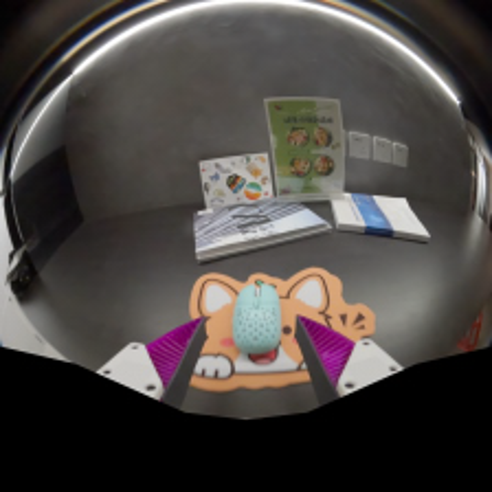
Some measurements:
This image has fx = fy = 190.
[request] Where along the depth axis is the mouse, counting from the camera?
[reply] 0.201 metres
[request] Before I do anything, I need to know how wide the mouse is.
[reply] 0.053 metres
